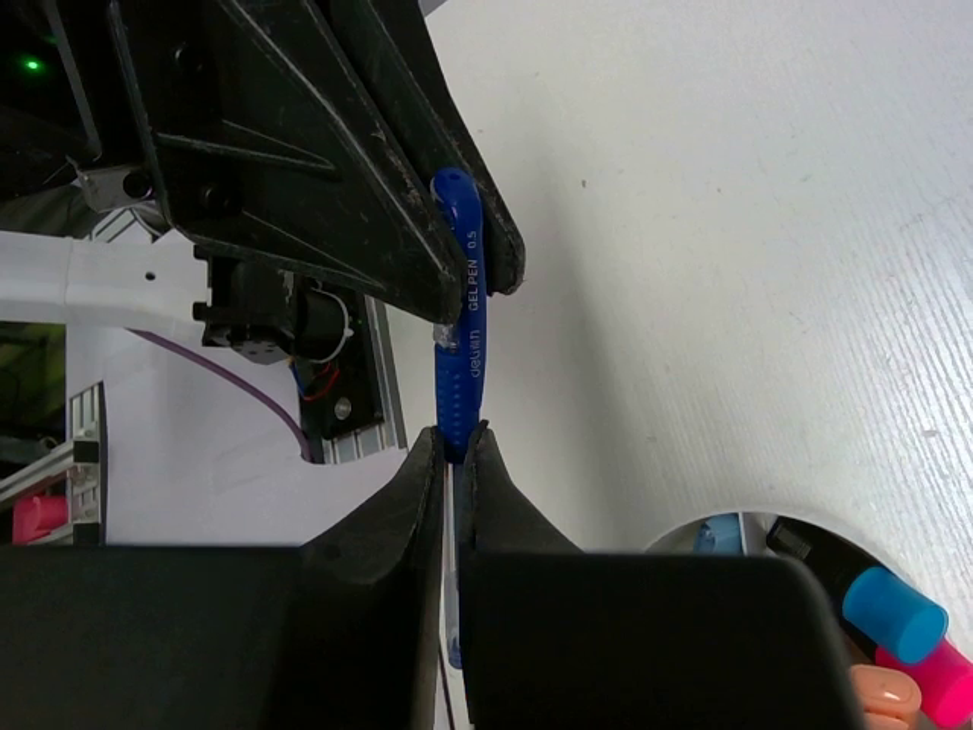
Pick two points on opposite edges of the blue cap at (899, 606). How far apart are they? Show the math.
Real size ~ 2.5 cm
Edge pixels: (876, 640), (913, 588)
Apparent size = sqrt((913 - 876)**2 + (640 - 588)**2) = 64 px
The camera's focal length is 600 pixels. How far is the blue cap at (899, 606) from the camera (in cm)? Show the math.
Depth = focal length * real size / apparent size = 600 * 2.5 / 64 = 23.4 cm
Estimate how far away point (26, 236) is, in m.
0.376
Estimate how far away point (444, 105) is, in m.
0.121
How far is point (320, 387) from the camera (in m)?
0.552
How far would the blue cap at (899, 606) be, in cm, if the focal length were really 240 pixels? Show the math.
Depth = focal length * real size / apparent size = 240 * 2.5 / 64 = 9.4 cm
